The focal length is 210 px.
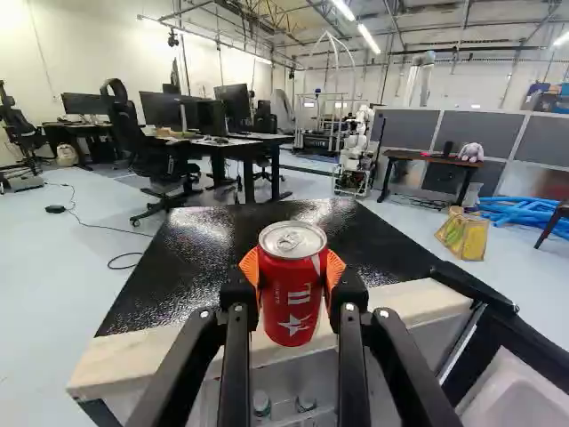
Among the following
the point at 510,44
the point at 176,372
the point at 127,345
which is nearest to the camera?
the point at 176,372

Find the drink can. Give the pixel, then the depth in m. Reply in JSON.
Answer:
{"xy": [291, 310], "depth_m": 0.170}

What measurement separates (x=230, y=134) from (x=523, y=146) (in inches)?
136.28

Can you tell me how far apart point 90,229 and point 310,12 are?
6.947 m

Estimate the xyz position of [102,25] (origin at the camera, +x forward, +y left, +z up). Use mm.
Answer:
(3905, 3698, 3828)

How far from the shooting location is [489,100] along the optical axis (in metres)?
5.948

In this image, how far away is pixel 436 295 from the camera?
0.274 metres

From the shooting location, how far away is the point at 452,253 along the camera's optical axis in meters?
1.850

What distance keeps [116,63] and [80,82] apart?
0.804 metres

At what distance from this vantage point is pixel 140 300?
25.3 centimetres

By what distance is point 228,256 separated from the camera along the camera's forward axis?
338mm

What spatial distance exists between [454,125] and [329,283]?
354.4 centimetres

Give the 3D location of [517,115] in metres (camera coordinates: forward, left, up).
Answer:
(2.430, -2.662, 1.271)

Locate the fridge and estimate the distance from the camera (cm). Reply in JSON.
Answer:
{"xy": [213, 248], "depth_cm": 35.7}

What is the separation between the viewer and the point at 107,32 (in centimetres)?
399.4

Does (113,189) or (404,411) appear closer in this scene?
(404,411)

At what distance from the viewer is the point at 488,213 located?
2614 millimetres

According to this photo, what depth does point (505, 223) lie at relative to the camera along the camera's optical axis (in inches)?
96.53
